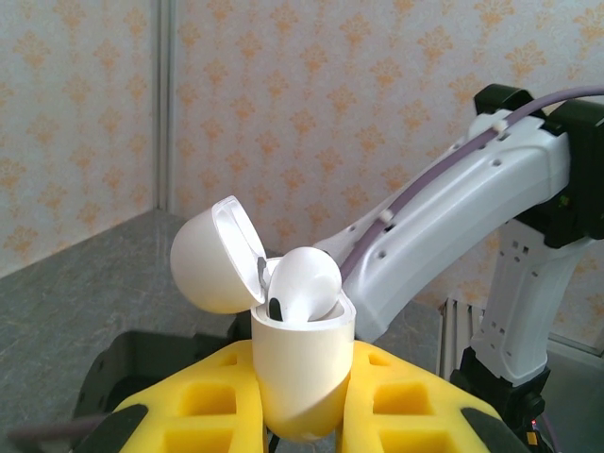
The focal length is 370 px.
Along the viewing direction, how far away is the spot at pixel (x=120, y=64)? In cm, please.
73.3
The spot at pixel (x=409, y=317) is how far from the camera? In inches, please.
27.5
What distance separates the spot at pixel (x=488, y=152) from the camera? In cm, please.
23.7
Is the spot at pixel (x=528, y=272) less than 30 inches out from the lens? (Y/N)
Y.
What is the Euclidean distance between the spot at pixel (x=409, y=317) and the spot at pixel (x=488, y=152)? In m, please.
0.519
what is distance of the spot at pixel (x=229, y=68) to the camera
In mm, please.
779
